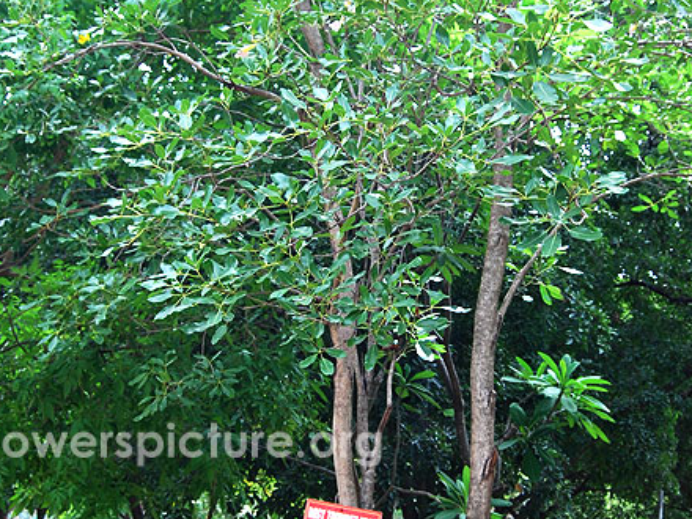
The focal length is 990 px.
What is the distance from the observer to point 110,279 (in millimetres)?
6507

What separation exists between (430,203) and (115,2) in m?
3.52

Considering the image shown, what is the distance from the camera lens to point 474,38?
16.8 feet

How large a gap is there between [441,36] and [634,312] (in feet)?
28.1

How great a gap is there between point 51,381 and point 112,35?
8.24 feet

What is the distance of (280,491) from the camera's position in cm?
1079

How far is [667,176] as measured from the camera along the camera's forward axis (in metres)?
6.60

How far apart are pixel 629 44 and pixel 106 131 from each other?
325 cm

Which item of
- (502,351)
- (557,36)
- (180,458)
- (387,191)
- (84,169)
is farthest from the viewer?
(502,351)

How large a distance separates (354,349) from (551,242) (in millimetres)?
1804

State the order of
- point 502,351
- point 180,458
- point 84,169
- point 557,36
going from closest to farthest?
point 557,36
point 84,169
point 180,458
point 502,351

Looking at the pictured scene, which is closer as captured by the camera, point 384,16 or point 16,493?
point 384,16

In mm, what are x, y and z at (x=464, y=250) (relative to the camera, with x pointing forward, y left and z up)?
(6072, -734, 53)

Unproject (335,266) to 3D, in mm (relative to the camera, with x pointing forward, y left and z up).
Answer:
(5293, 54, -38)

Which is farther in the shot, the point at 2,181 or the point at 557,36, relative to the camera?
the point at 2,181

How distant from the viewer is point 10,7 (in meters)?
6.85

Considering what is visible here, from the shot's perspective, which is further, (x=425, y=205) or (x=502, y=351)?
(x=502, y=351)

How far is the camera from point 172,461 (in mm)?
7666

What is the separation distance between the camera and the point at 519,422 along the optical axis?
563 centimetres

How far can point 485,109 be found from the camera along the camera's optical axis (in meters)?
5.07

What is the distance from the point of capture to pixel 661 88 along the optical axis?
6832 millimetres

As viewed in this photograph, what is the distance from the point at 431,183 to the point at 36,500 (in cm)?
389

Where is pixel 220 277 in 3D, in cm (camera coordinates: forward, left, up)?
(528, 67, -10)
